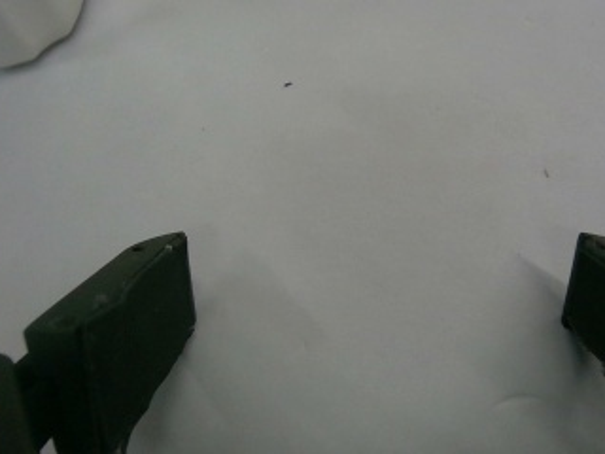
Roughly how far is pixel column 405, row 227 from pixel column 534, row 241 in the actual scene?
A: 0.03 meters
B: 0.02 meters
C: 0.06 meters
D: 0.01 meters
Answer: A
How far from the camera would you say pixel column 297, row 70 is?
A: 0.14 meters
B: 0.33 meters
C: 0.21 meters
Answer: A
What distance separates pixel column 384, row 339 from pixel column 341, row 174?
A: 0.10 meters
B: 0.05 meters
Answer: B
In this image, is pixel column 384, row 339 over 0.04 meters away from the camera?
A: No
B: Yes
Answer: B
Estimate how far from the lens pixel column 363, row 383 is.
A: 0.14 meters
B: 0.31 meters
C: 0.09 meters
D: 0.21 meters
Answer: C
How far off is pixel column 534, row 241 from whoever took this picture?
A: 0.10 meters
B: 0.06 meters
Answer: A
